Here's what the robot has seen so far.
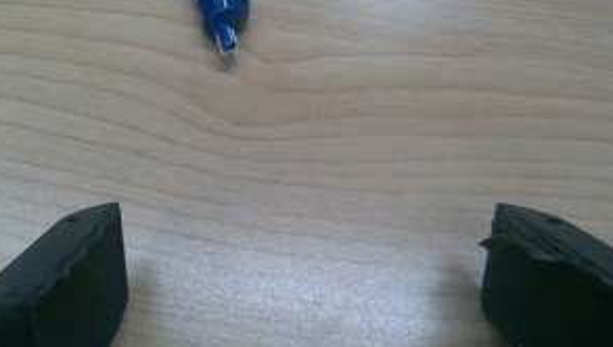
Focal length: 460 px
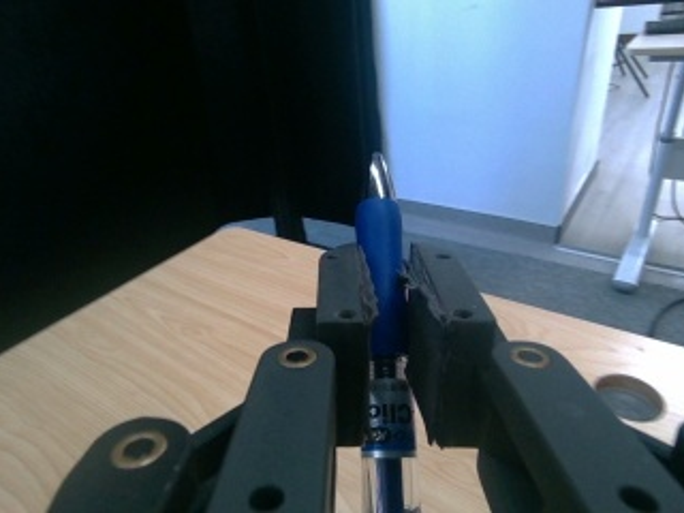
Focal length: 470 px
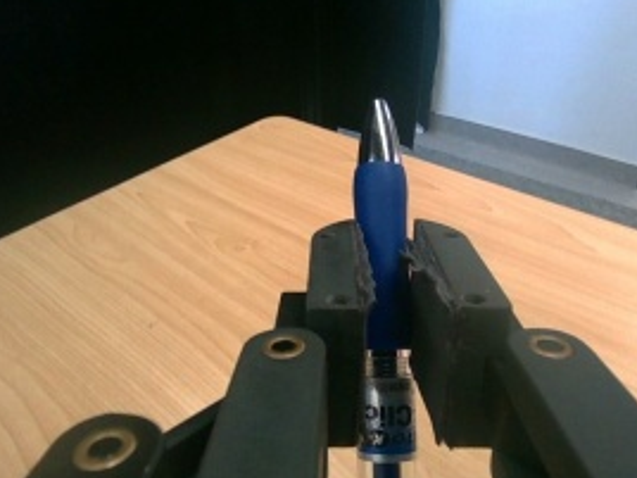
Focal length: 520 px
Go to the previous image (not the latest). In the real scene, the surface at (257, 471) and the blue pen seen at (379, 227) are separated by six centimetres, point to point.
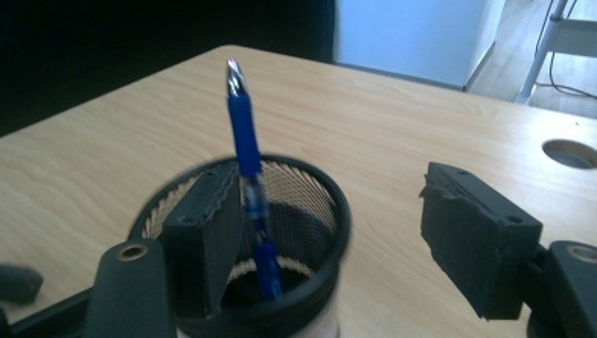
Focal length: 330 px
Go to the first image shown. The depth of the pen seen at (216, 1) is fourteen centimetres.
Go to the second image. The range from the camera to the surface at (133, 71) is one hundred seventeen centimetres.
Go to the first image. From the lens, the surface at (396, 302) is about ten centimetres away.
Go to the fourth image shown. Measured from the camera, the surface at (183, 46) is one hundred twenty-six centimetres away.
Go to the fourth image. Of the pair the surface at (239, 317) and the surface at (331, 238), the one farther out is the surface at (331, 238).
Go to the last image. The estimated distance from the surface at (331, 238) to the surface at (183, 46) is one hundred thirty centimetres.
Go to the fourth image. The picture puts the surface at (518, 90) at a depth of one hundred seventy centimetres.
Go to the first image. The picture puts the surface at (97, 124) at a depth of twelve centimetres.
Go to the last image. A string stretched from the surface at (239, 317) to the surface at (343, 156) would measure twenty-three centimetres.
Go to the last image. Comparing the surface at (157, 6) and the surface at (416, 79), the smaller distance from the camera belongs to the surface at (157, 6).
